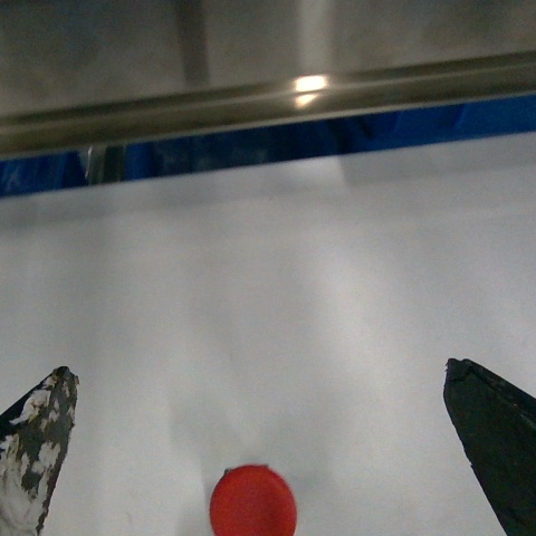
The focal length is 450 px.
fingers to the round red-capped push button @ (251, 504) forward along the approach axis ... 1.6 in
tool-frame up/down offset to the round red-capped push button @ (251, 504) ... down by 4.4 in
